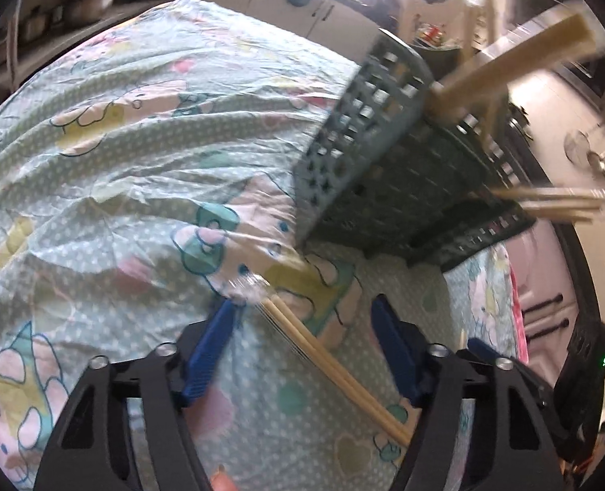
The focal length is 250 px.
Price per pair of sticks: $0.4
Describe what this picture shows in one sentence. A gripper with two dark fingers is positioned over thin pale sticks lying on a cartoon-print cloth, next to a dark grey-green perforated basket holding more sticks.
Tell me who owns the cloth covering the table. I can't tell from the photo who owns the cloth.
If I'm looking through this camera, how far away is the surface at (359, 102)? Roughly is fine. 0.11 meters.
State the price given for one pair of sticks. $0.4 per pair
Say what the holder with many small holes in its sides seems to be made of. It seems to be made of plastic.
